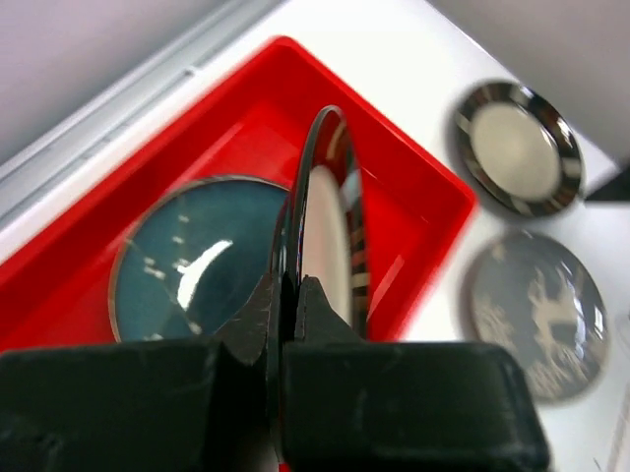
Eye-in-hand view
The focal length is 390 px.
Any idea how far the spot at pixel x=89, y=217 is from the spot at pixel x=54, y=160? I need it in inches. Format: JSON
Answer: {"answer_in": 4.8}
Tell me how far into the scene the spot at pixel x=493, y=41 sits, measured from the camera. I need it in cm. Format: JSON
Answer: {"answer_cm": 64.1}
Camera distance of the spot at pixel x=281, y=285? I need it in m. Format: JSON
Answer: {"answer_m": 0.126}
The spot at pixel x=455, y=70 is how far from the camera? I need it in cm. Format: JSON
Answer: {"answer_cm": 59.6}
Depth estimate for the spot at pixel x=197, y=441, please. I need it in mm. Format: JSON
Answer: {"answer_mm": 38}
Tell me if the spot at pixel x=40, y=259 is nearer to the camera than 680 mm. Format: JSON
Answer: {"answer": true}
